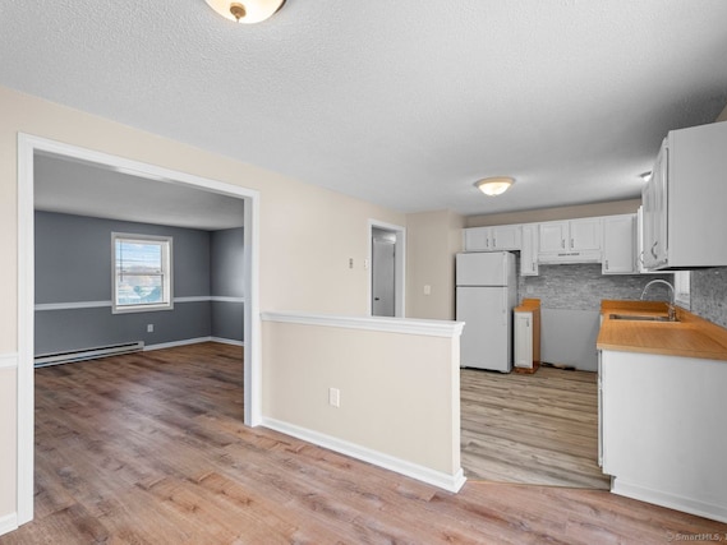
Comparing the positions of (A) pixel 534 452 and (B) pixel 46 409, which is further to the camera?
(B) pixel 46 409

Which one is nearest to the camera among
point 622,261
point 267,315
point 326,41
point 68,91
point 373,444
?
point 326,41

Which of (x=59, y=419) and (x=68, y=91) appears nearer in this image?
(x=68, y=91)

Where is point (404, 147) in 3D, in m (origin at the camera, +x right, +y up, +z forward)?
(0.31, 0.94, 2.85)

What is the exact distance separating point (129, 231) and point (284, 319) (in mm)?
4865

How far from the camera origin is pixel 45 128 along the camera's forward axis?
2093 millimetres

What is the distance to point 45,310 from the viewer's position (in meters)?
5.63

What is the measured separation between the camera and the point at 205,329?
25.1ft

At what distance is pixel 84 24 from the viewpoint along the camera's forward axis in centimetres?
148

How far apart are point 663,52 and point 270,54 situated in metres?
1.70

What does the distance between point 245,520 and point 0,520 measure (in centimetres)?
121

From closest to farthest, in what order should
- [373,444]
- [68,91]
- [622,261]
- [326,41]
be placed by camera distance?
[326,41] → [68,91] → [373,444] → [622,261]

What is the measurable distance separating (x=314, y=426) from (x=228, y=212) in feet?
12.3

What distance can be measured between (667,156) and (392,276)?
4.06 metres

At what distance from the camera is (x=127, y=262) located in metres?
6.59

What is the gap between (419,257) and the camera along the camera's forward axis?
5514 mm

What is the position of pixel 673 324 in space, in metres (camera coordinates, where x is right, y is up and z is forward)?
(2.44, -0.41, 2.98)

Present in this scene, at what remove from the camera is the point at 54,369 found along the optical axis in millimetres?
5356

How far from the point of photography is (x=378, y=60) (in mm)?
1702

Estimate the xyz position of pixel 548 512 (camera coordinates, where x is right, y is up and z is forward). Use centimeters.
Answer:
(100, -129, 205)

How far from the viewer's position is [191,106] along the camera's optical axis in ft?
7.16

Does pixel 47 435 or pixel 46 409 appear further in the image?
pixel 46 409

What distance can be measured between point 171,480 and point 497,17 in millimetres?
3002
